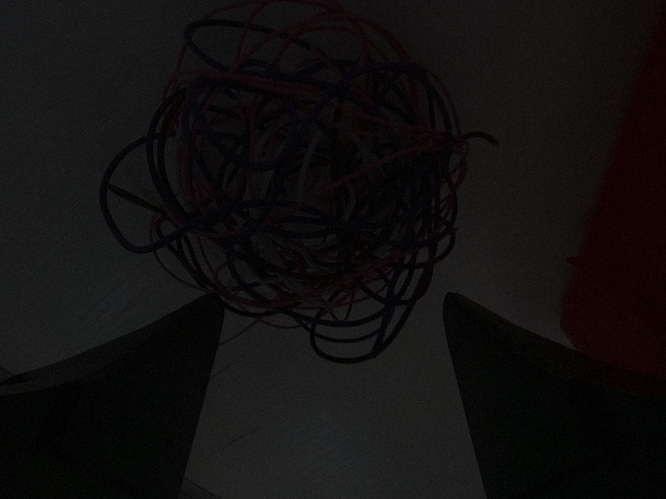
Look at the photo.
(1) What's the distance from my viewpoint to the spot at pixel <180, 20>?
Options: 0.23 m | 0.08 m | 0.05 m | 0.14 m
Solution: 0.14 m
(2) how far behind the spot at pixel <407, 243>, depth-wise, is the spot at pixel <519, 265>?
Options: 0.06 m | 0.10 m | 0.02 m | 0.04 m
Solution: 0.04 m
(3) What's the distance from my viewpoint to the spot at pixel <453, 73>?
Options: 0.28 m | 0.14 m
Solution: 0.14 m
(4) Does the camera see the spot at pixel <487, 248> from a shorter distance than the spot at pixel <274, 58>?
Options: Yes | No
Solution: No
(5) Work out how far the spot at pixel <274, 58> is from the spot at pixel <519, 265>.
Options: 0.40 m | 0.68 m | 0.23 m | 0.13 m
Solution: 0.13 m
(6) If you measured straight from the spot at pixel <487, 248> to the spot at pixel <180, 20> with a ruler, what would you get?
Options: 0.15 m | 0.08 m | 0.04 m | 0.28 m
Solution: 0.15 m
